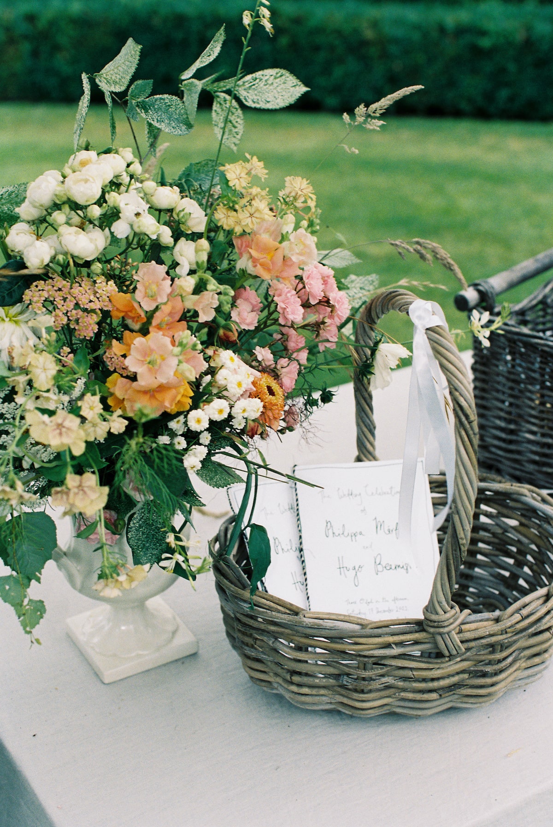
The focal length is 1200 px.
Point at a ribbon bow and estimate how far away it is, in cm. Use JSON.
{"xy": [425, 417], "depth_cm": 117.9}
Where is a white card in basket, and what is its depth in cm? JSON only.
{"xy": [365, 540], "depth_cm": 128.6}
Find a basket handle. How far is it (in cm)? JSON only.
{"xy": [465, 457], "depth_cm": 109.8}
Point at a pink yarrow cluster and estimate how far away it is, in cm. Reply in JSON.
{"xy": [72, 302], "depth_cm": 104.1}
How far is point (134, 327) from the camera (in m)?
1.060
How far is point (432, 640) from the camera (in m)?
1.112
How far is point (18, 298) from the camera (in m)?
1.084
